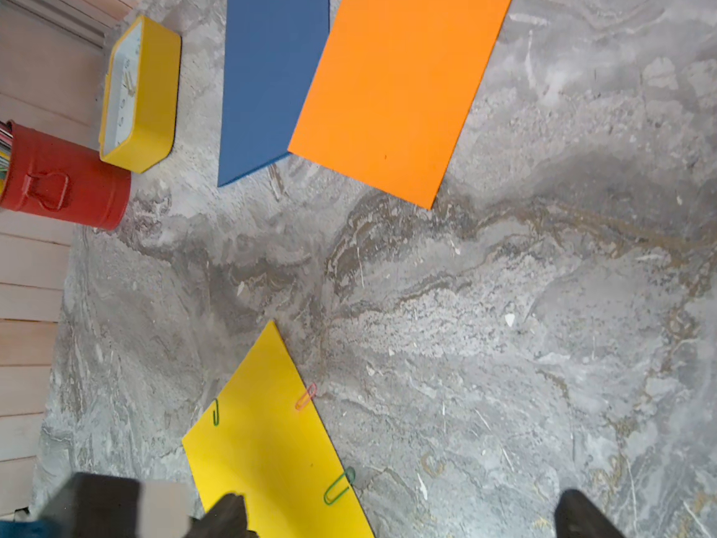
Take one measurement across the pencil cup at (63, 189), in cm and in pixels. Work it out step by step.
True size ≈ 8.5 cm
Opposite edges: (57, 218), (73, 143)
Apparent size = √((73 - 57)² + (218 - 143)²) = 77 px
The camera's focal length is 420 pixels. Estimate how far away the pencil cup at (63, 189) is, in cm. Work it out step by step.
Distance from the camera = focal length × true size / apparent size = 420 × 8.5 / 77 = 46.4 cm
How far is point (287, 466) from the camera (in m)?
0.298
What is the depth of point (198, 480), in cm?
36.3
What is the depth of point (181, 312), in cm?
41.6
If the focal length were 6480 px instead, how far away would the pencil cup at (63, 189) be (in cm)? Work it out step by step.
Distance from the camera = focal length × true size / apparent size = 6480 × 8.5 / 77 = 715.3 cm
